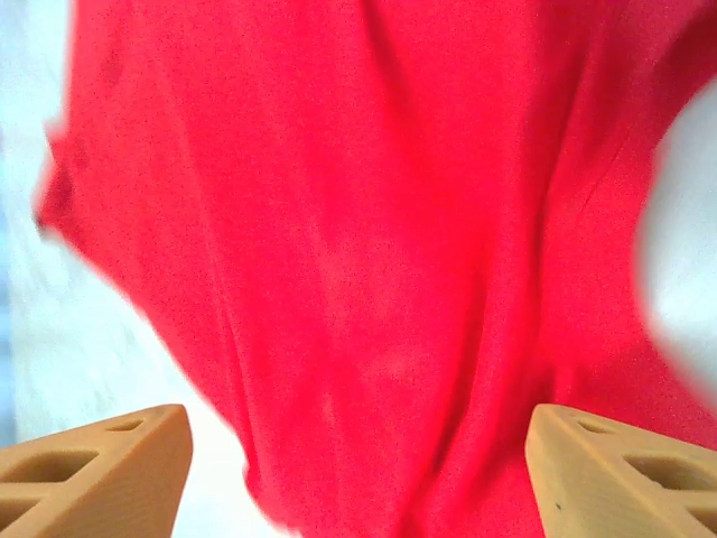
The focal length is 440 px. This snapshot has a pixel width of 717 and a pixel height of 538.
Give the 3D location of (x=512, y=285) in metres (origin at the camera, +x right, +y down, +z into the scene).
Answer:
(0.062, 0.008, 0.174)

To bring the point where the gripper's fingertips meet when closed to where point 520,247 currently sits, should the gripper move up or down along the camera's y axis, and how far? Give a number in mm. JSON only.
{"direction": "up", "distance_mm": 41}

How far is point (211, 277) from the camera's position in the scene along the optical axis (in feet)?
0.987

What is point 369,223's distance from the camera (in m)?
0.215

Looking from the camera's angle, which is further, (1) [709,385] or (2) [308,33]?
(2) [308,33]

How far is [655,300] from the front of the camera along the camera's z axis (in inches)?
6.07

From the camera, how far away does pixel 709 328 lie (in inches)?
5.77

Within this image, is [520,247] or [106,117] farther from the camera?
[106,117]

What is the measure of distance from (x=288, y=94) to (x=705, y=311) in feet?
0.695

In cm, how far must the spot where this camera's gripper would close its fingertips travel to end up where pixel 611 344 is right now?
11.4

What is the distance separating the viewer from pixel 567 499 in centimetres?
7.9

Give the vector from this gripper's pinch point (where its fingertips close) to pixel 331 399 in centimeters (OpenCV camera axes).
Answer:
(-1.4, 3.7, 14.0)

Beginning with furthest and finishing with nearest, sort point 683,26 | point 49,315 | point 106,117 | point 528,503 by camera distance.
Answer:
1. point 49,315
2. point 106,117
3. point 528,503
4. point 683,26

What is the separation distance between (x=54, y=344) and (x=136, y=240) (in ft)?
0.772

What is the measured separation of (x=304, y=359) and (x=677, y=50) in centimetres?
20.7

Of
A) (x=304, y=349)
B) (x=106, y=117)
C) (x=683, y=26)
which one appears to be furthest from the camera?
(x=106, y=117)

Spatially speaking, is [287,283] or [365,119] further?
[287,283]

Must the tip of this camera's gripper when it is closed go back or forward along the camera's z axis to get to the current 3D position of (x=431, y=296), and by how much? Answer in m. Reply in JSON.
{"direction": "forward", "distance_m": 0.103}

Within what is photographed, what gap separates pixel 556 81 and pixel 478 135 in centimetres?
3.4

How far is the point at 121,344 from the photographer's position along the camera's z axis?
393mm

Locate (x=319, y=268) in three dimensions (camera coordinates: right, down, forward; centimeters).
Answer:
(-1.9, 0.1, 23.5)

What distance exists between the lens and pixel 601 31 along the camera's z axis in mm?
157

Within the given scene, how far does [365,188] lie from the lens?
21.5 centimetres

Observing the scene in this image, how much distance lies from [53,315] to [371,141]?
1.491 ft

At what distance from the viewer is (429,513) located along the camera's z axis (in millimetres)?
197

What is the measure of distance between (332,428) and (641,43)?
8.37 inches

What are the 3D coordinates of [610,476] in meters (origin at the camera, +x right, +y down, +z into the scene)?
(0.039, 0.032, 0.066)
